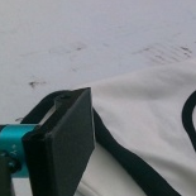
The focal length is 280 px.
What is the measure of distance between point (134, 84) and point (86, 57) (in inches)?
2.47

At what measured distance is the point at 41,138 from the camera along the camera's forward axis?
0.077m

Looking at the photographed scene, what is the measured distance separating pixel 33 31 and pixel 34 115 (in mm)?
151

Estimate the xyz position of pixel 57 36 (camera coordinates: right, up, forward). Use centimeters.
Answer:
(-4.2, 6.9, 32.2)

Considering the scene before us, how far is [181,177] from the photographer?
173mm

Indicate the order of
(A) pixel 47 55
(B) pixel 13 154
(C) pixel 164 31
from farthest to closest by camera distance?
(C) pixel 164 31
(A) pixel 47 55
(B) pixel 13 154

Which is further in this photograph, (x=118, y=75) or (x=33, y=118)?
(x=118, y=75)

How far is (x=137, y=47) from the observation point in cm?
31.7

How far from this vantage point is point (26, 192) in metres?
0.161

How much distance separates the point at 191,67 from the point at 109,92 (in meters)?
0.104

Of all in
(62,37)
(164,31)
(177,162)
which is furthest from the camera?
(164,31)

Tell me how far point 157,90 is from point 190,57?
0.089m

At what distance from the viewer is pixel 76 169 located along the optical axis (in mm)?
93

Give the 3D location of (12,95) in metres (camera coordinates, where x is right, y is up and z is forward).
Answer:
(-0.065, 0.002, 0.233)

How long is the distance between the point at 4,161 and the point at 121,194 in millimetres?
106

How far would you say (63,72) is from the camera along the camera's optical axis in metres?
0.264

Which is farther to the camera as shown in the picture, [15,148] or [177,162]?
[177,162]

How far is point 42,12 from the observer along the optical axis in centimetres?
37.3

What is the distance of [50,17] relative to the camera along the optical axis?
1.191ft

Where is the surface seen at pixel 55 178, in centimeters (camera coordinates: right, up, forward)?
(-1.1, -2.2, 7.8)

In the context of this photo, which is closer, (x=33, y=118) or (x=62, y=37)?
(x=33, y=118)

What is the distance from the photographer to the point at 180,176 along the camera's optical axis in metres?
0.174

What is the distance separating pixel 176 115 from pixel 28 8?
25.2 centimetres
